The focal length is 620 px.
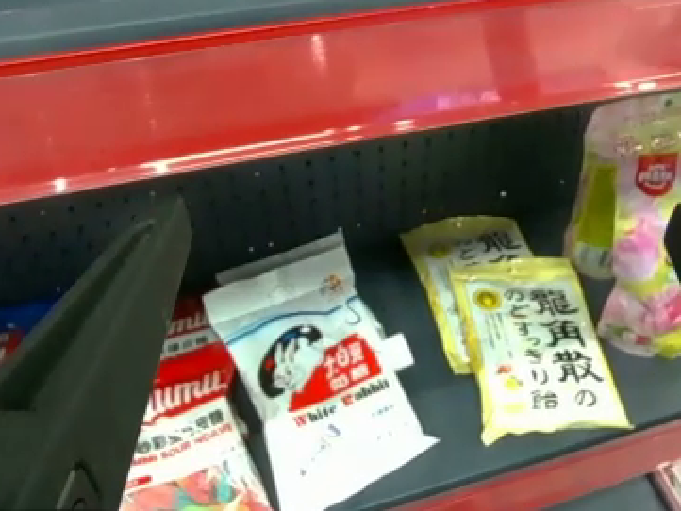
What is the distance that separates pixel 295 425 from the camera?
522mm

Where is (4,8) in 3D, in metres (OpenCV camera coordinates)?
(-0.109, -0.081, 0.208)

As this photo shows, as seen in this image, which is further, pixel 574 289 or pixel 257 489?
pixel 574 289

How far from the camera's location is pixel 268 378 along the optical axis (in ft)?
1.777

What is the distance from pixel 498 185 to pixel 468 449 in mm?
307

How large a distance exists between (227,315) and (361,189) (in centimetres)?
19.6

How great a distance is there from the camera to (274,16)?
195 mm

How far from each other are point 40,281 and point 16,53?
0.490 m

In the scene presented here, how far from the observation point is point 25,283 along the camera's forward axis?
2.053ft

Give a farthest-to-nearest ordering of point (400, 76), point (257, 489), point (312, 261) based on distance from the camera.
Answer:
point (312, 261)
point (257, 489)
point (400, 76)

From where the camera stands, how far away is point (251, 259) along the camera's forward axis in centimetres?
67.4

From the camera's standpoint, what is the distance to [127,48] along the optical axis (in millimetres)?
189

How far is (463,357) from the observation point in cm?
58.4

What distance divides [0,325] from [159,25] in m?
0.508

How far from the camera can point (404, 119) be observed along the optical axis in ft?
0.688

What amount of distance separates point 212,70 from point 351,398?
0.389m

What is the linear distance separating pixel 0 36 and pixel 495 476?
47.6 cm

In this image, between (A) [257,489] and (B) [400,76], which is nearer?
(B) [400,76]

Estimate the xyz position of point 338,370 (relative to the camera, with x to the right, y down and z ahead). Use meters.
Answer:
(-0.001, 0.101, 0.546)

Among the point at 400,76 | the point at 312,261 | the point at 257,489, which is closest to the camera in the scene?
the point at 400,76

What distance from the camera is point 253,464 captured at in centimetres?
51.4

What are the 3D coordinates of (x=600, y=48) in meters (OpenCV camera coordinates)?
(0.093, -0.074, 0.214)

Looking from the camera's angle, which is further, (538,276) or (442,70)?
(538,276)
